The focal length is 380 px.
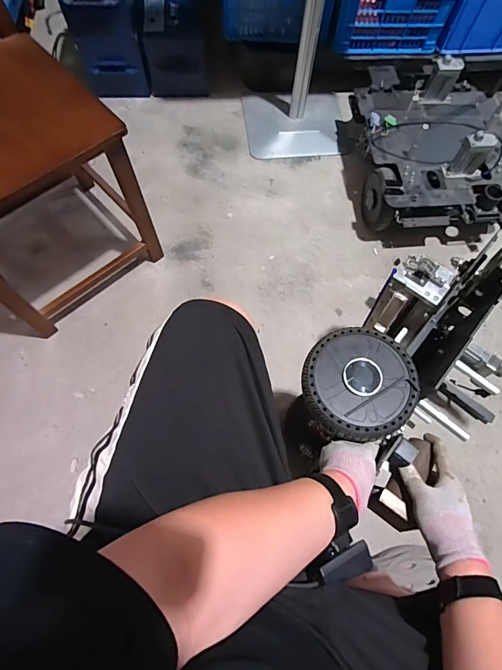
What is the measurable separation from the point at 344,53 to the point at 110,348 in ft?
3.88

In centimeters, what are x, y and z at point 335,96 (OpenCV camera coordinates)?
(29.3, -82.0, 128.7)

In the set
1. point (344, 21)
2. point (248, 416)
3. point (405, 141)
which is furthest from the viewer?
point (344, 21)

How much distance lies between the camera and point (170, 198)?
3.765 ft

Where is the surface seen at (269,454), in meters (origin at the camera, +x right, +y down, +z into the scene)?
(0.022, 0.138, 0.444)

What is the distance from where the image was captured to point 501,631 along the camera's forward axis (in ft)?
1.23

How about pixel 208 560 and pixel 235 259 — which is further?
pixel 235 259

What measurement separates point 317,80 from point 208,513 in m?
1.68

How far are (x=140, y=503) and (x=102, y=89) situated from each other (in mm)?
1362

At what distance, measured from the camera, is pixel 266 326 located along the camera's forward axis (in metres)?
1.00

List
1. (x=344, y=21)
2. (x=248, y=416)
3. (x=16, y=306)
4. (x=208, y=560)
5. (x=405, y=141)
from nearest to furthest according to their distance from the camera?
(x=208, y=560) → (x=248, y=416) → (x=16, y=306) → (x=405, y=141) → (x=344, y=21)

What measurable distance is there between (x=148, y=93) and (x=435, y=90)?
91.0 cm

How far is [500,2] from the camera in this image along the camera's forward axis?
1.06m

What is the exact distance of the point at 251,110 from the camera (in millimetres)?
1282

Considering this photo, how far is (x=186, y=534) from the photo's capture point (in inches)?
11.76

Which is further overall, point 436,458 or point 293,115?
point 293,115

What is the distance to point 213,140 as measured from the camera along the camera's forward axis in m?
1.24

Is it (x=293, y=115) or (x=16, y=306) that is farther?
(x=293, y=115)

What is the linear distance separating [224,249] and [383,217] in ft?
1.49

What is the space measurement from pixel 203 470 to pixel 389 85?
121.0cm

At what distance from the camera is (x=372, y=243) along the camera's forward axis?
110.9 centimetres

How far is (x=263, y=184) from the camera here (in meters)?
1.18

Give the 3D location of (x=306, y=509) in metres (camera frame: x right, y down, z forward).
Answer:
(0.057, 0.178, 0.388)
